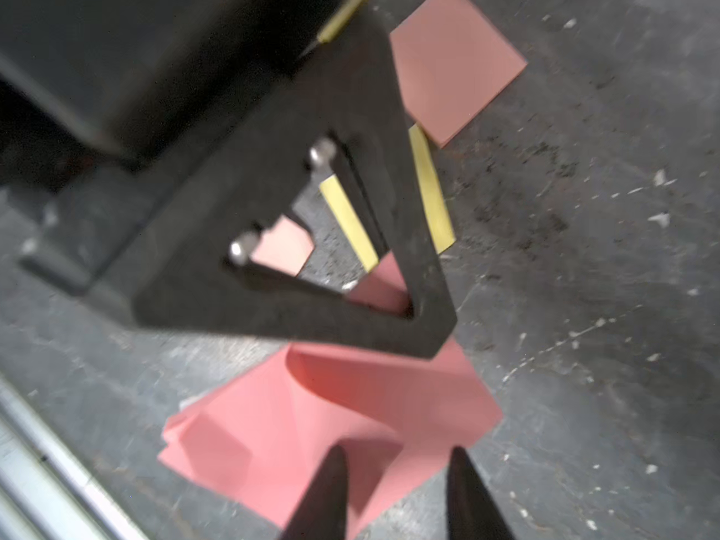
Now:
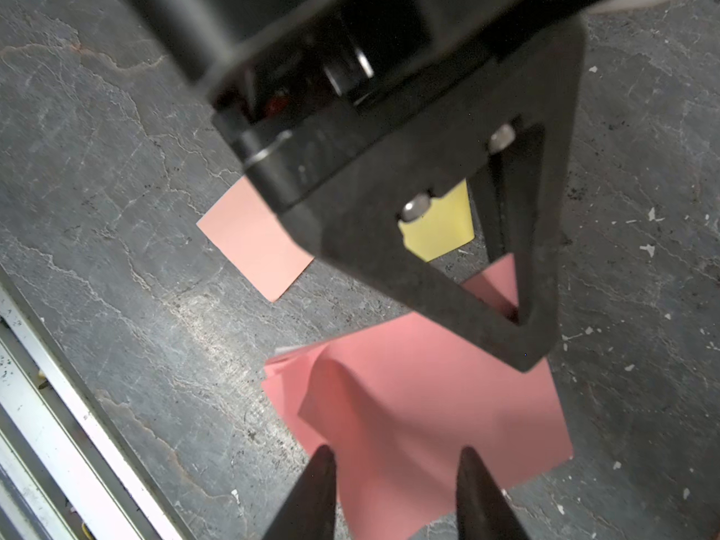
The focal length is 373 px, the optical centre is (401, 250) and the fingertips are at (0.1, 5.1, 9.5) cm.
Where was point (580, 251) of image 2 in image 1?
[579, 234]
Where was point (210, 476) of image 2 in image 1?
[214, 530]
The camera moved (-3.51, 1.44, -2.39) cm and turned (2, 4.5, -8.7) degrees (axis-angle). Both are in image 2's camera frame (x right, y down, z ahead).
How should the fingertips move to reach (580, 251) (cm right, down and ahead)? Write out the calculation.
In image 1: (579, 234)
Lens distortion: small
Without the rotation = (579, 234) rotated by (-2, -4.5, 8.7) degrees = (544, 271)
Shift in x = 544 - 580 = -36 px
Pixels from centre = 544 - 401 = 143 px
Depth = (focal length * move right - pixels from centre * move ahead) / shift = (373 * (-3.51) - 143 * (-2.39)) / (-36) = (-1309.23 - (-341.77)) / (-36) = -967.46 / (-36) = 26.9 cm
Right of the camera = (x - centre x) * depth / focal length = (580 - 401) * 26.9 / 373 = 12.9 cm
Down from the camera = (y - centre y) * depth / focal length = (251 - 250) * 26.9 / 373 = 0.1 cm
Offset = (right, down, depth) - fingertips = (12.9, 0.1, 26.9) - (0.1, 5.1, 9.5) = (12.8, -5.0, 17.4) cm
Between the fingers? no
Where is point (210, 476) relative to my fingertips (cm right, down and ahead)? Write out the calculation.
In image 1: (214, 530)
Lens distortion: small
Without the rotation = (214, 530) rotated by (-2, -4.5, 8.7) degrees = (125, 529)
Shift in x = 125 - 210 = -85 px
Pixels from centre = 125 - 401 = -276 px
Depth = (focal length * move right - pixels from centre * move ahead) / shift = (373 * (-3.51) - (-276) * (-2.39)) / (-85) = (-1309.23 - 659.64) / (-85) = -1968.87 / (-85) = 23.2 cm
Right of the camera: about -11.9 cm
Down from the camera: about 13.1 cm
Offset = (right, down, depth) - fingertips = (-11.9, 13.1, 23.2) - (0.1, 5.1, 9.5) = (-12.0, 8.0, 13.7) cm
Between the fingers? no
